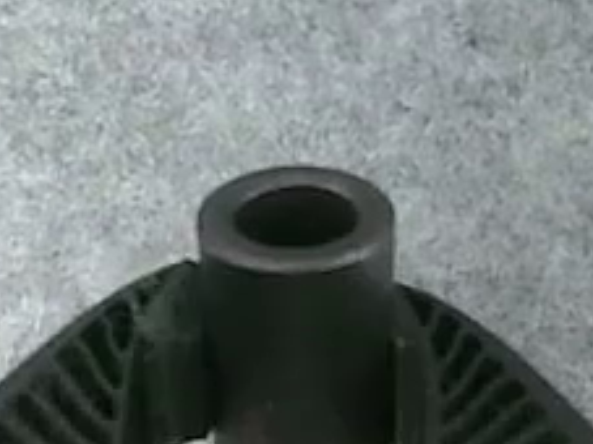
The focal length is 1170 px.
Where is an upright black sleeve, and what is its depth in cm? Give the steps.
Position in the image: (299, 406)
Edges: (207, 361), (390, 361)
Size in pixels = 390 - 207 = 183 px
Real size ≈ 1.9 cm
Distance from the camera = focal length * real size / size in pixels = 1170 * 1.9 / 183 = 12.1 cm
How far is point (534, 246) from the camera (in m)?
0.251
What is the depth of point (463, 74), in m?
0.245
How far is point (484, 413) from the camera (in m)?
0.109
